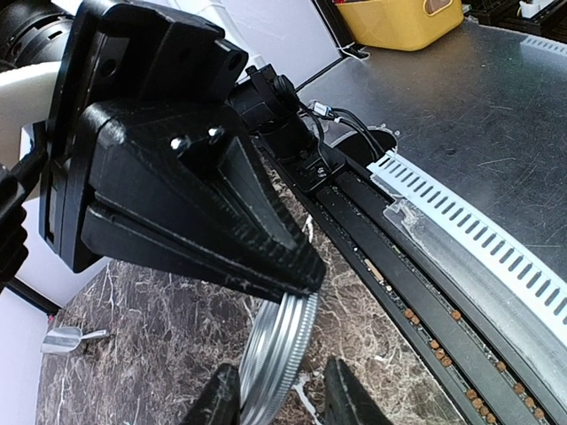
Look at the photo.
Prompt: What's the camera depth reading for the surface at [347, 189]?
Response: 35.4 cm

Prompt: How far apart are the surface at [273, 58] and the surface at [347, 189] in real space, point to point?
Response: 37.8 cm

Prompt: Judging from the image, how far is the surface at [453, 91] from the surface at [196, 289]?
Response: 44.7 cm

Prompt: In this picture, how far from the camera is the surface at [273, 58]?
Response: 57.6 cm

Prompt: Does the camera see the surface at [254, 38] from a shorter distance than the surface at [196, 289]? (Y/N)
Response: N

Prompt: what's the real distance the surface at [516, 121] to the surface at [94, 285]
Response: 79.0 cm

